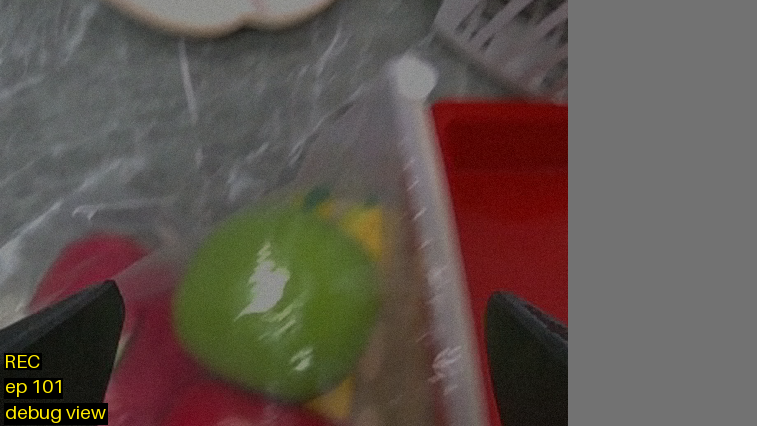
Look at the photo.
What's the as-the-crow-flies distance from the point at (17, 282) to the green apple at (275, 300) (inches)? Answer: 7.4 in
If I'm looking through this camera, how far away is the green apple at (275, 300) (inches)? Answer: 9.4 in
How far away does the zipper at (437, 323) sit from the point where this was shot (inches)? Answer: 9.6 in
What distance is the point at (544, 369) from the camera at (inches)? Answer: 4.2 in
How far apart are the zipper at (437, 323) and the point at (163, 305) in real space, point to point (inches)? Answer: 4.2 in
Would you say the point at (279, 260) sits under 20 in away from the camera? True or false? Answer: true
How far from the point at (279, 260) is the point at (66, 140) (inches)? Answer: 7.9 in
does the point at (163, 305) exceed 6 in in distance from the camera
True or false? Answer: true
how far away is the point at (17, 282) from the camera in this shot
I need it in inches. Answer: 14.2 in
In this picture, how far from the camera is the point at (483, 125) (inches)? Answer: 14.8 in
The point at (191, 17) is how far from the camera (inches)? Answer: 15.7 in
